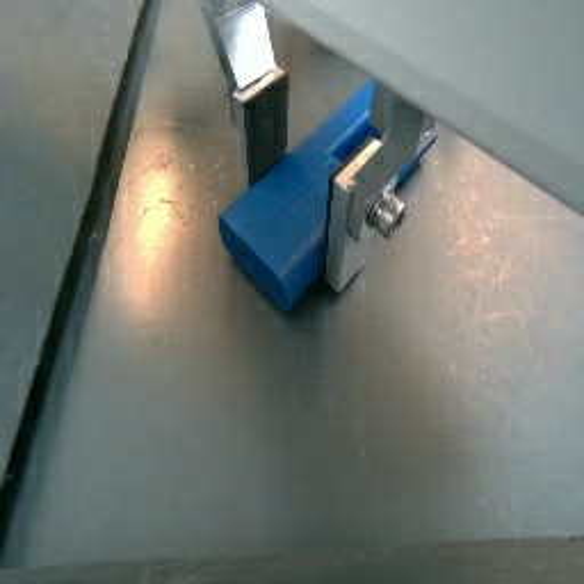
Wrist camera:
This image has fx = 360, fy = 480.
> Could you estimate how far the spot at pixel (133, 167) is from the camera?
17.7 centimeters
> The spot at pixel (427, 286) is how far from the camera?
14.2 centimeters
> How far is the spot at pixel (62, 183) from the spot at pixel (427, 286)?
15.3 centimeters
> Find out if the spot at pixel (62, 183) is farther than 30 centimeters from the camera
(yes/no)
No
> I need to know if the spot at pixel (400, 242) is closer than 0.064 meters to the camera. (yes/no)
No
